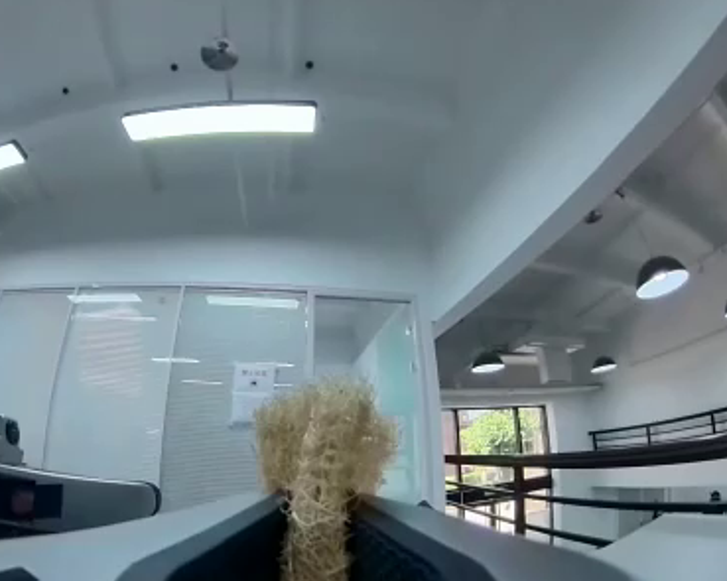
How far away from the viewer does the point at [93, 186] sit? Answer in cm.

It's roughly 256.2 cm from the lens.

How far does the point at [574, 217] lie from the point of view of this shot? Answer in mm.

It's 1519 mm away.

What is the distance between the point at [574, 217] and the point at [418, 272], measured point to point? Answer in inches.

Around 61.9 in, point to point.

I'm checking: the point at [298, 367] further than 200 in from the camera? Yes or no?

no

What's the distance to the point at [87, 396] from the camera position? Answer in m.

It's about 1.712 m away.

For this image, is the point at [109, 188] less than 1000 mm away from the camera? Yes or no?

no

